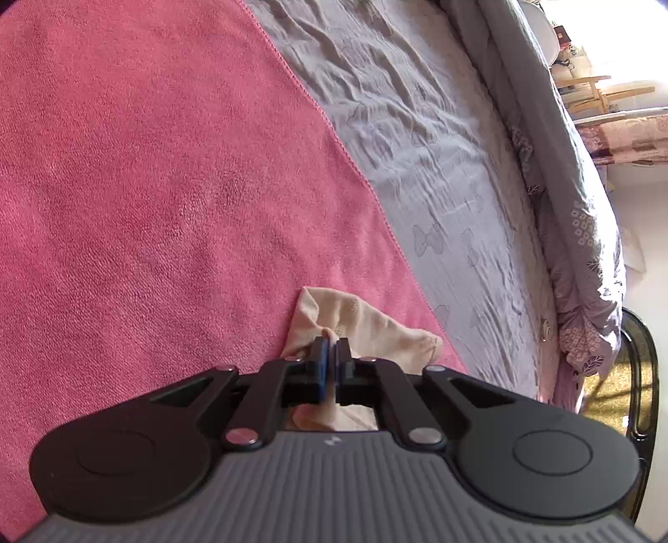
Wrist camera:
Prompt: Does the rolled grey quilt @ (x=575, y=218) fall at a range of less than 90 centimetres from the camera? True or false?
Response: True.

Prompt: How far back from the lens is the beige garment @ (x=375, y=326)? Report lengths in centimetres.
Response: 21.1

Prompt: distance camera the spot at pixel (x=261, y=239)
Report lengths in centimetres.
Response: 16.2

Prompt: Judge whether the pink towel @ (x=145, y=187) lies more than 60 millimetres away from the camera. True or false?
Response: True.

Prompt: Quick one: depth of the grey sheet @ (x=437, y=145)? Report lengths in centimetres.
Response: 33.3

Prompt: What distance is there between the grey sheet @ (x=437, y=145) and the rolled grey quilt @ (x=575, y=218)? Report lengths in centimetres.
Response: 57.5

